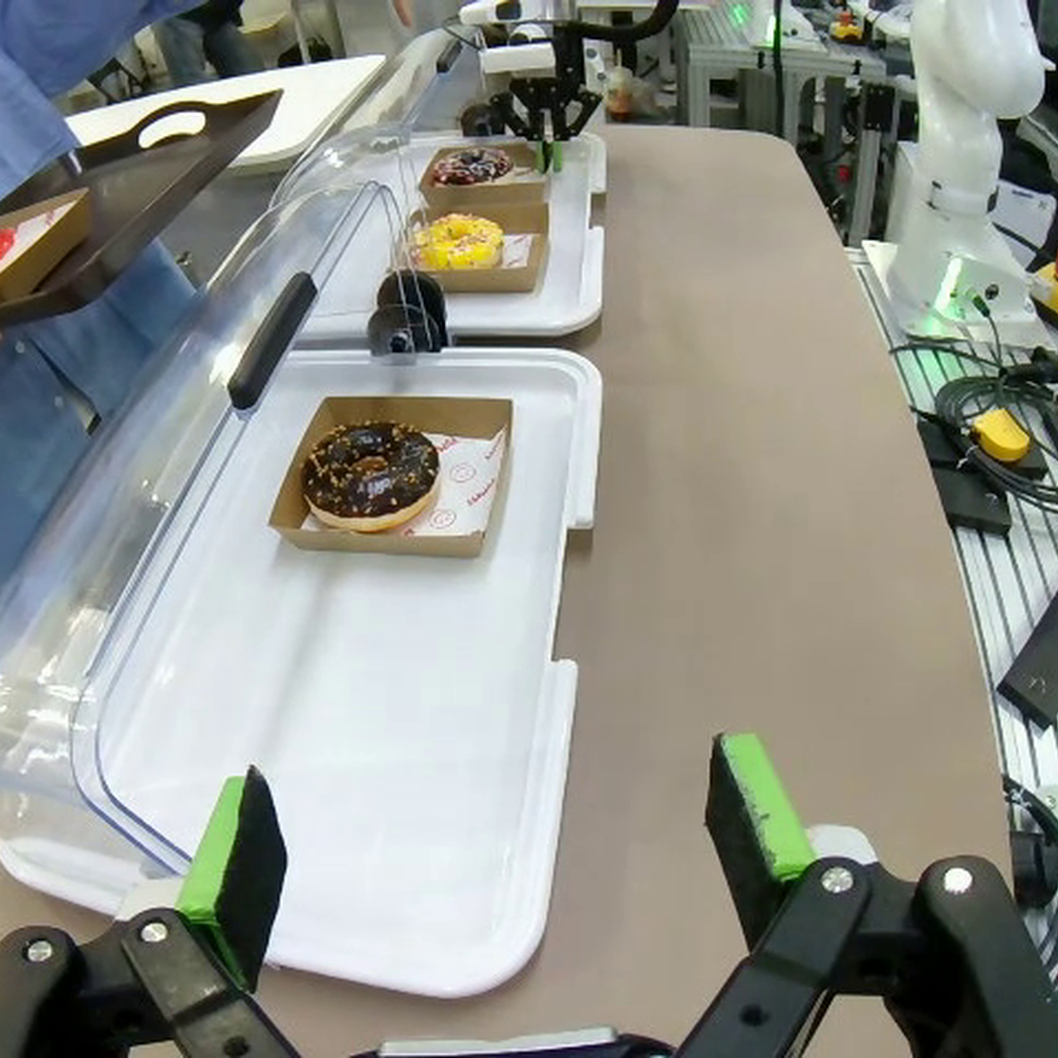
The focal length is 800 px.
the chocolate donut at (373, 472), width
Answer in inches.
about 3.6 inches

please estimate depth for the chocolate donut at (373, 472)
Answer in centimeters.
about 52.5 centimeters

